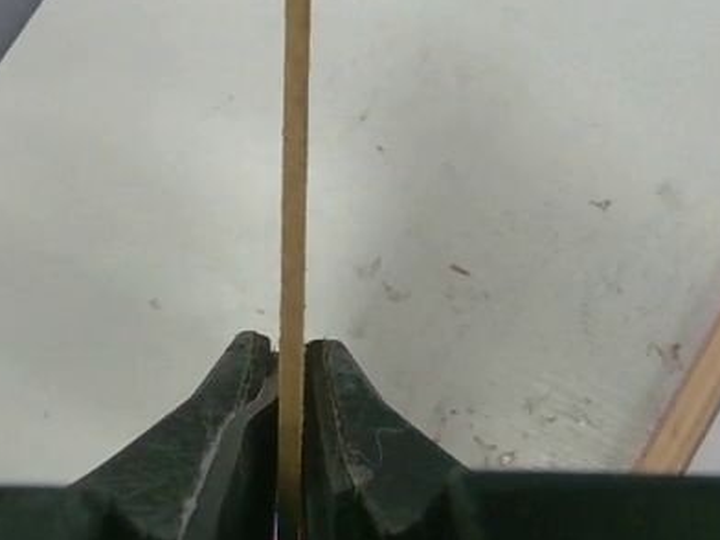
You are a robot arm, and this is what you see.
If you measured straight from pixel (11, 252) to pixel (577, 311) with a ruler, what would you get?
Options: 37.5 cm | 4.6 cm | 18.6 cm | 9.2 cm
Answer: 37.5 cm
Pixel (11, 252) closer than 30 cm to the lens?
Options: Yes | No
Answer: No
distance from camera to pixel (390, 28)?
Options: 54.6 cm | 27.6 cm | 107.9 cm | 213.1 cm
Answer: 54.6 cm
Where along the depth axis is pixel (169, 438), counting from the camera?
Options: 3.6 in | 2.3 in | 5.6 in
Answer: 3.6 in
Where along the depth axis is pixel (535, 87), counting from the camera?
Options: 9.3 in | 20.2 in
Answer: 20.2 in
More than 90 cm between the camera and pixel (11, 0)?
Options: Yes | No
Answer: No
